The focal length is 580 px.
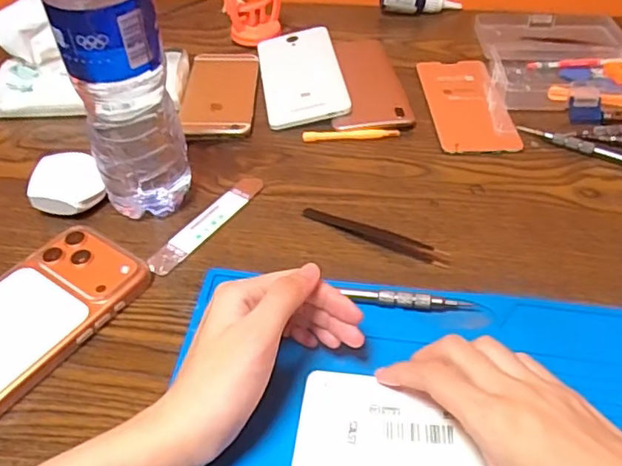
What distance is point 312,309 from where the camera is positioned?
338 mm

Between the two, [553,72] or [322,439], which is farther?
[553,72]

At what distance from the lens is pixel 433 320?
0.379 m

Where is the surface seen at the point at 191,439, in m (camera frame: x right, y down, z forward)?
(-0.056, 0.096, 0.272)

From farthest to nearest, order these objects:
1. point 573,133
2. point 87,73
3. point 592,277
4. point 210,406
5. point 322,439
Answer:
point 573,133
point 592,277
point 87,73
point 322,439
point 210,406

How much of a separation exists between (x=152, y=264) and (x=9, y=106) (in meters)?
0.248

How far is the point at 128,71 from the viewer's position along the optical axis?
1.170ft

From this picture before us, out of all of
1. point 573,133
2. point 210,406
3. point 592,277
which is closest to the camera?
point 210,406

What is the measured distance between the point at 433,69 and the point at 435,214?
214 mm

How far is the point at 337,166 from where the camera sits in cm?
48.8

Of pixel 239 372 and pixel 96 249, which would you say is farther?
pixel 96 249

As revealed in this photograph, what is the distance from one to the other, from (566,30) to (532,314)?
0.412 m

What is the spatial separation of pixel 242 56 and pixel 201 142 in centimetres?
15.0

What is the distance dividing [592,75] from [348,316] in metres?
0.413

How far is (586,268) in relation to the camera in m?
0.404

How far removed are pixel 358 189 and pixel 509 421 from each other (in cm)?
24.4

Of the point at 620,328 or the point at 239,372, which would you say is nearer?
the point at 239,372

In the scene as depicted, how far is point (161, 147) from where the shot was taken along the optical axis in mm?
406

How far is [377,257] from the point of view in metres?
0.417

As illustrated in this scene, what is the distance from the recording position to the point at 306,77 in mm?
561

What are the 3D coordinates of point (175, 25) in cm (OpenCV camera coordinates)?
(-15.3, -23.4, 66.0)

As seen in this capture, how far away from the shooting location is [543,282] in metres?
0.396

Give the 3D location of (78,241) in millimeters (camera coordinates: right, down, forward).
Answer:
(-165, 6, 415)
